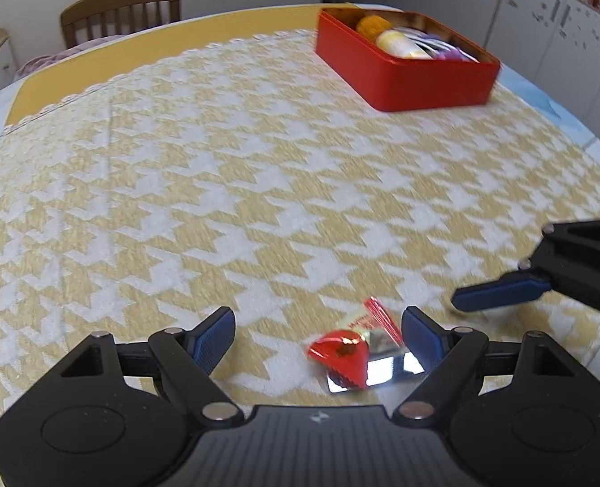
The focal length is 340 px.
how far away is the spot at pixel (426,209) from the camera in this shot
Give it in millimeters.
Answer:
245 millimeters
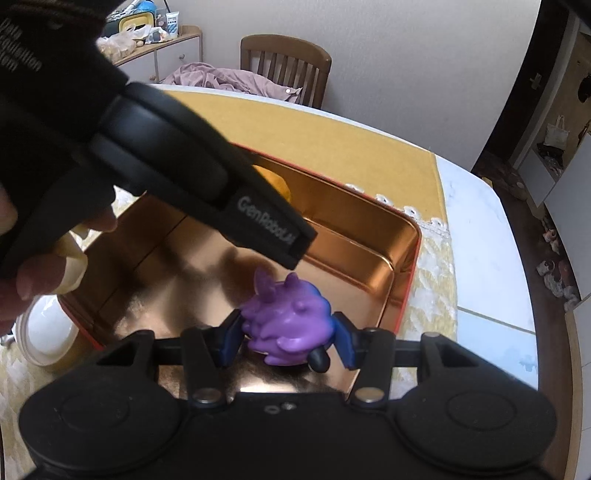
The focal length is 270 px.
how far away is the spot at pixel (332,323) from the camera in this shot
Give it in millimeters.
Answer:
121 millimeters
